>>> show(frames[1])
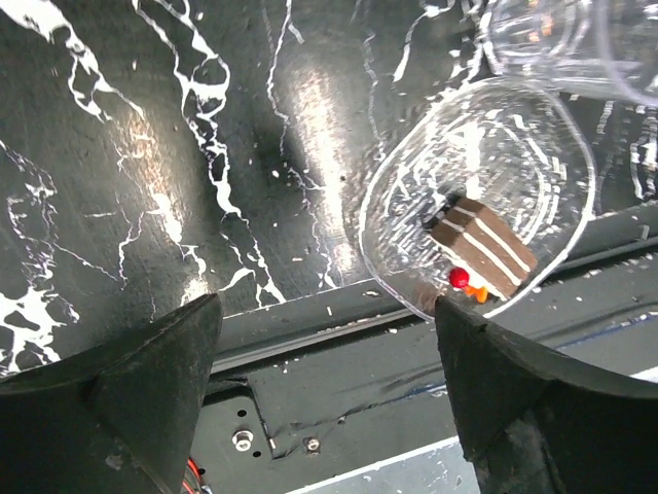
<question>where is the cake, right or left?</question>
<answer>Right</answer>
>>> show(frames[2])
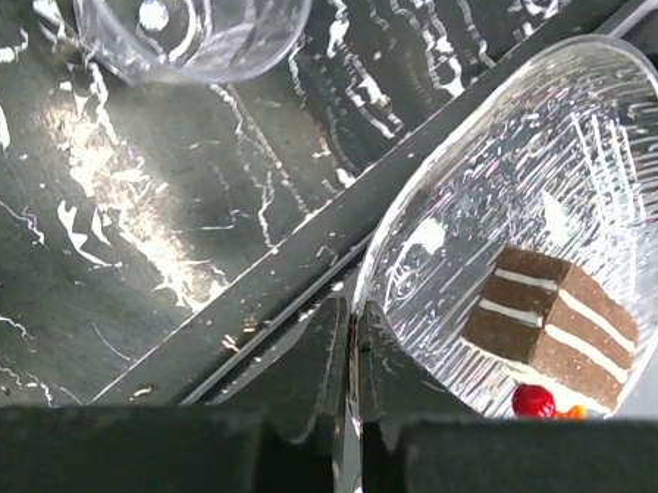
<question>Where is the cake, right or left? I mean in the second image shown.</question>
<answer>Right</answer>
